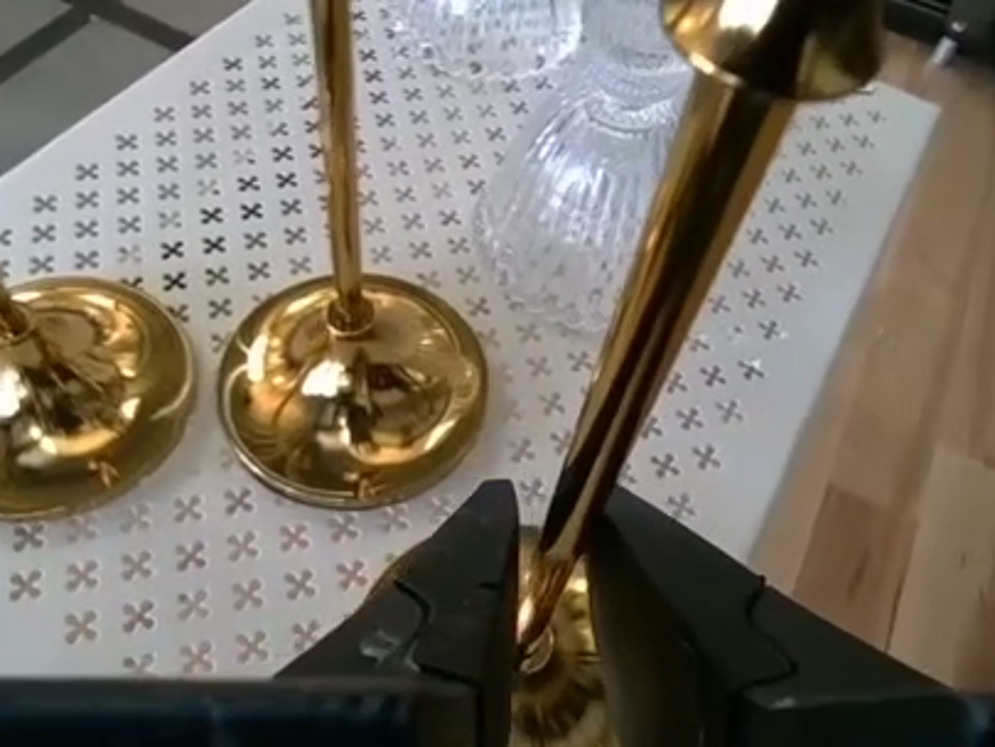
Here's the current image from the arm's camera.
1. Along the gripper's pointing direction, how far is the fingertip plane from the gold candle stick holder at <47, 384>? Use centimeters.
7.0 centimeters from the fingertips.
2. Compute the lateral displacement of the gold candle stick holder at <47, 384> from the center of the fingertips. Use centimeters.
Close to 10.6 centimeters left.
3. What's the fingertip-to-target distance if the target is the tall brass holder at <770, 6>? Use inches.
Close to 3.0 inches.
